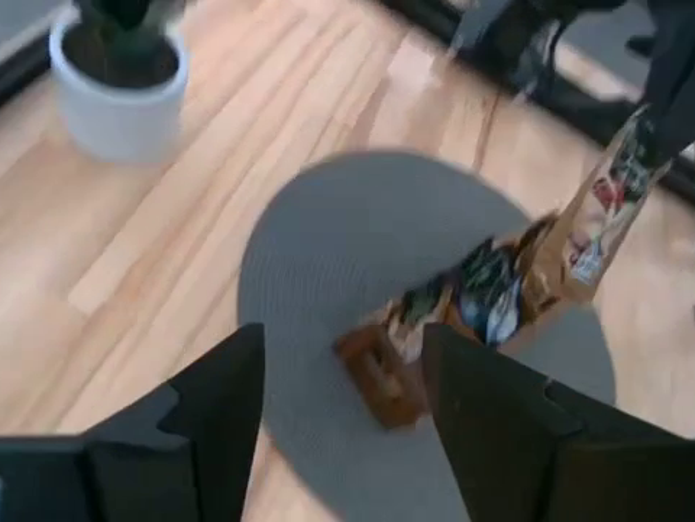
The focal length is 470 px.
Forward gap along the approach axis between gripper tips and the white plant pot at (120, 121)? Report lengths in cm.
25.2 cm

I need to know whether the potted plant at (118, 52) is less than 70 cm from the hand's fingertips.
yes

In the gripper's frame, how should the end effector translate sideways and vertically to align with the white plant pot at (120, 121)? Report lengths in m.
0.142 m to the left / 0.038 m up

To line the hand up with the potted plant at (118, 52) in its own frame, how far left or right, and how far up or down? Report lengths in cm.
13.9 cm to the left / 8.3 cm up

